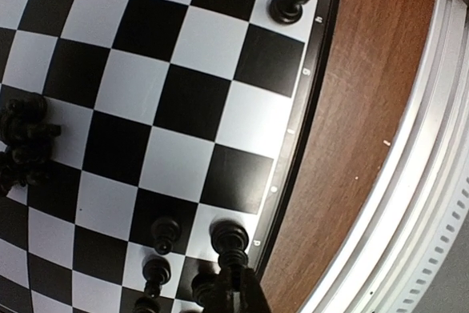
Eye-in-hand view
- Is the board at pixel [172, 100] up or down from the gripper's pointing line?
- It's up in the gripper's frame.
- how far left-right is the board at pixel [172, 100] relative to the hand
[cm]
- That's 3.1cm to the left.
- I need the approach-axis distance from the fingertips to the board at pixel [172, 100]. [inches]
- 2.3in or so.
